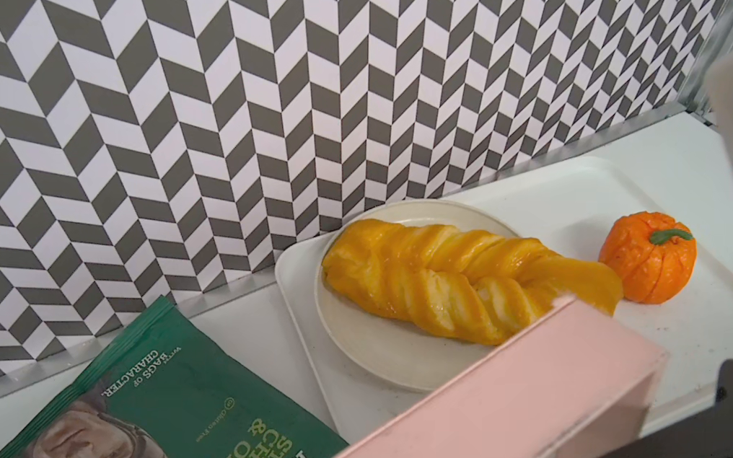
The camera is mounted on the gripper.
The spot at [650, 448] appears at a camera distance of 4 in.
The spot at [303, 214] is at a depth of 18 in.
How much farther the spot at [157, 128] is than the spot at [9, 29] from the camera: 3 in.
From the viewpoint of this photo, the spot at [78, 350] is 15 in away.
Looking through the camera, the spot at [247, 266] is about 18 in away.
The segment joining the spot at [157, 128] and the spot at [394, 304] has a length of 8 in.
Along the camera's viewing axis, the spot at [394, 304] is 16 in out.
